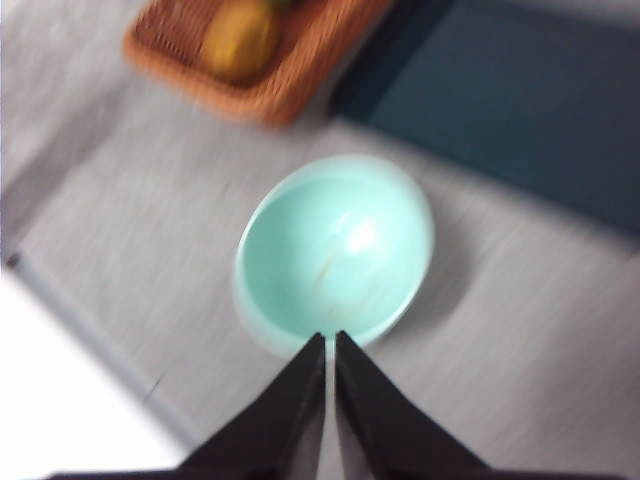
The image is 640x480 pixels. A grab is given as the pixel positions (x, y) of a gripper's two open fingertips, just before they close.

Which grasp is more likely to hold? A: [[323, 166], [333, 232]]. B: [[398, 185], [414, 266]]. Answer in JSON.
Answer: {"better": "A", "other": "finger_hits_object"}

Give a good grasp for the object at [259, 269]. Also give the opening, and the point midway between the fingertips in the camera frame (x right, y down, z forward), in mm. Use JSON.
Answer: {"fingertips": [[337, 165], [346, 240]], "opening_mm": 62, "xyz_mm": [10, -27, 319]}

